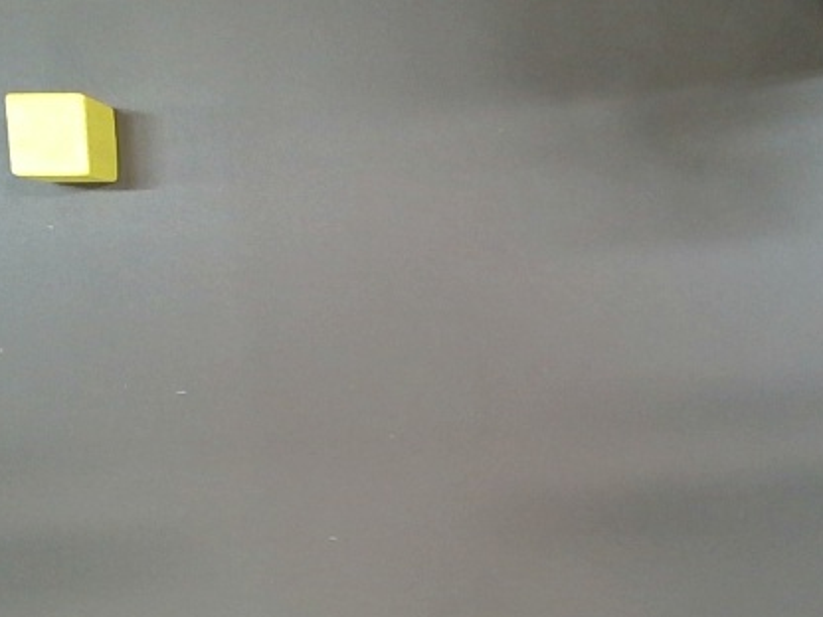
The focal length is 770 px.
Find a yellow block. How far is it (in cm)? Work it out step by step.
Pixel: (62, 135)
Opposite edges: (8, 138), (115, 138)
Size in the image = 115 - 8 = 107 px
Actual size ≈ 6.4 cm
Distance from the camera = focal length * actual size / size in the image = 770 * 6.4 / 107 = 46.1 cm
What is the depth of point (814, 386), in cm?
54.2
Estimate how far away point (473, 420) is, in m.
0.548
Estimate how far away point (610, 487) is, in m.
0.556
